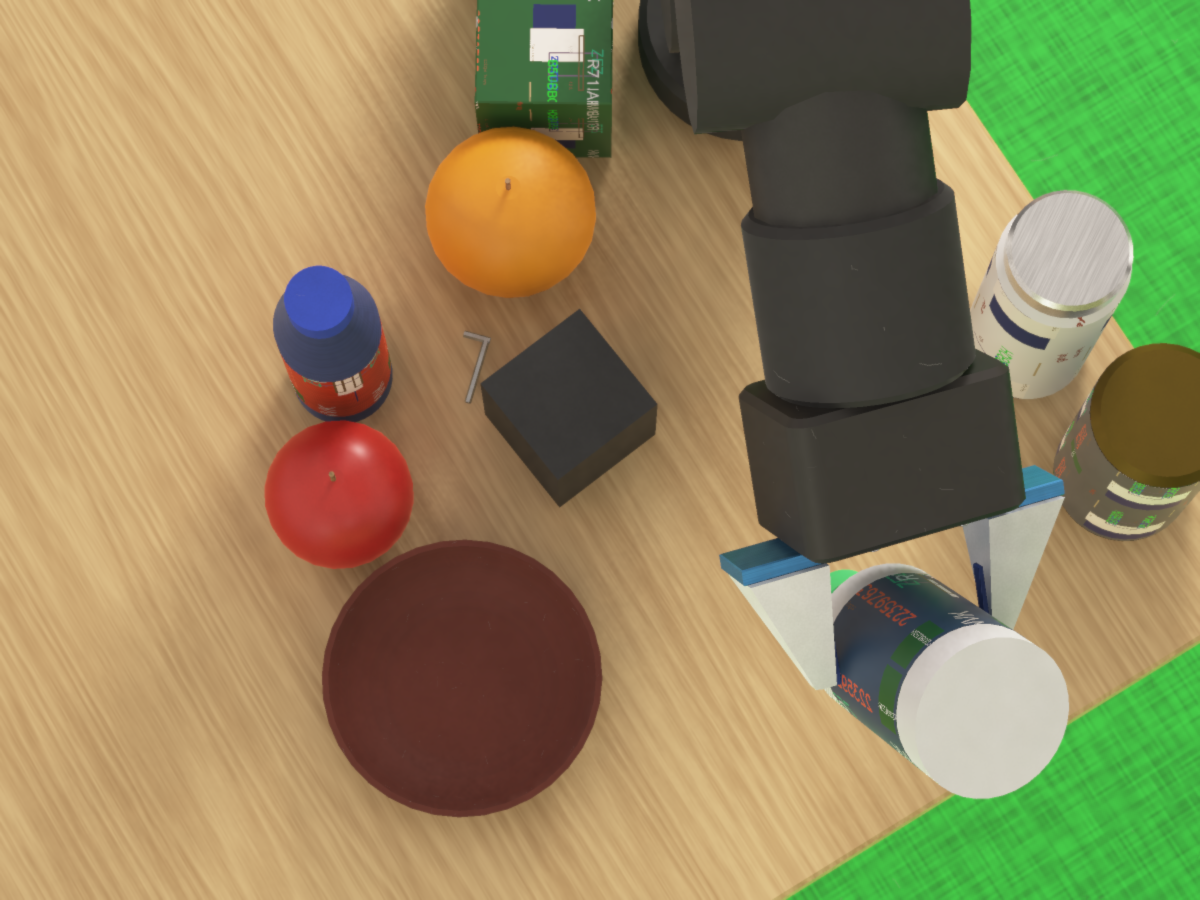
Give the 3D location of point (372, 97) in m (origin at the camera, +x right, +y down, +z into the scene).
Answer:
(-0.112, -0.174, 1.507)

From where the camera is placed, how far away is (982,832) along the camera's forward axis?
2.186 m

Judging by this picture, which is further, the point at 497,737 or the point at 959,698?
the point at 497,737

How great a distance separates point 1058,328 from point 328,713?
14.79 inches

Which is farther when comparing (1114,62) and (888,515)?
(1114,62)

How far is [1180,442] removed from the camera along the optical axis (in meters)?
1.340

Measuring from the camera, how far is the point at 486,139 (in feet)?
4.705

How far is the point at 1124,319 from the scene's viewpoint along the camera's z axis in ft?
7.468

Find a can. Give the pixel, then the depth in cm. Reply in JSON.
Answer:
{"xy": [1135, 445], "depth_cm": 134.0}

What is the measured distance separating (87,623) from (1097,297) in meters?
0.497

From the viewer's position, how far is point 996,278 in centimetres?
135.3

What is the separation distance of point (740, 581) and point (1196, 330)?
129.5cm

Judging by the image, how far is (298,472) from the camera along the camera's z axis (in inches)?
55.11

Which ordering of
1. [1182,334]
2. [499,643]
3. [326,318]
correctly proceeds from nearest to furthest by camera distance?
[326,318]
[499,643]
[1182,334]

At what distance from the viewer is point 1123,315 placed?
227.7cm

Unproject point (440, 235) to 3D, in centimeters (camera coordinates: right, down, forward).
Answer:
(-7.5, -10.1, 143.3)

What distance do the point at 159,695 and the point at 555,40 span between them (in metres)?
0.360

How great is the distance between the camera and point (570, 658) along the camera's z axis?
1.427 meters
